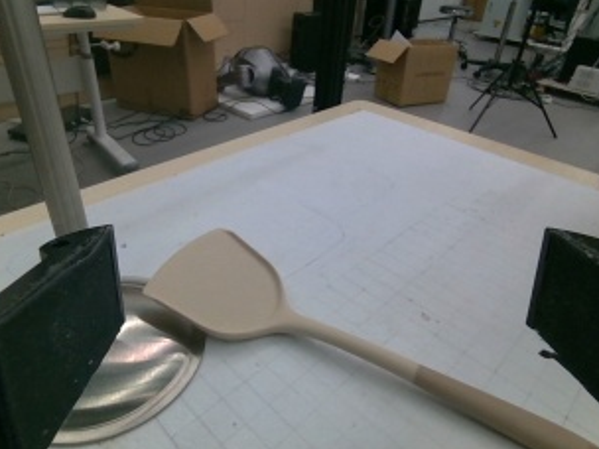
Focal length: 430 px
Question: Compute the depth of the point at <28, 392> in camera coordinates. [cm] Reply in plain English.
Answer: Maybe 5.6 cm.

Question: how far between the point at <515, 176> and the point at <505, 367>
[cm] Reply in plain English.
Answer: 35.3 cm

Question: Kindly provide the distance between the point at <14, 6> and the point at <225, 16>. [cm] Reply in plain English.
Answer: That's roughly 296.0 cm.

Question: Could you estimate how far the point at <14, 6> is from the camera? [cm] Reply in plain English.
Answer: The camera is 18.1 cm from the point at <14, 6>.

